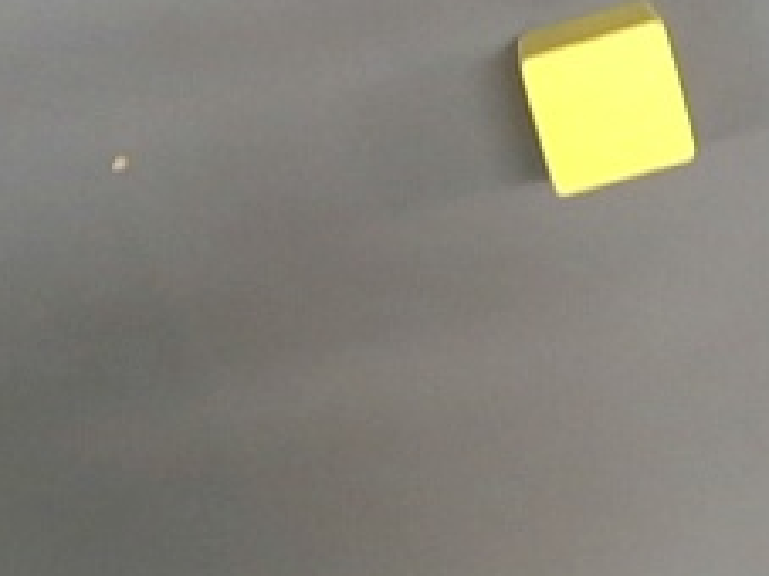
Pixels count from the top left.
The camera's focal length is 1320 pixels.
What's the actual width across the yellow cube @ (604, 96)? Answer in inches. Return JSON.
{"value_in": 2.1}
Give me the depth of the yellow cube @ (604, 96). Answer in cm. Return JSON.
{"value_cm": 45.6}
